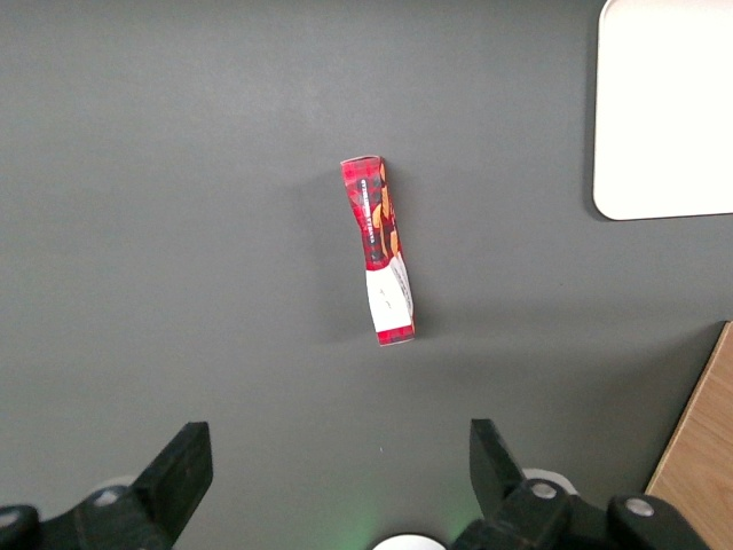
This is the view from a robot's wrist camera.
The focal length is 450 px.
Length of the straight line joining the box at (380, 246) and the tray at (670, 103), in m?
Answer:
Around 0.393 metres.
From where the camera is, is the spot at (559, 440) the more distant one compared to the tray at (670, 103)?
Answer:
Yes.
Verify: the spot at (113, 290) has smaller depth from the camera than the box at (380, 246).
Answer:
No.
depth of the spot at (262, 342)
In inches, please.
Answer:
Around 24.6 inches.
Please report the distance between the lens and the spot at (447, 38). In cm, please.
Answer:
Around 52.9 centimetres.
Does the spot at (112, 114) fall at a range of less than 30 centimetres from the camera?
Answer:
No.
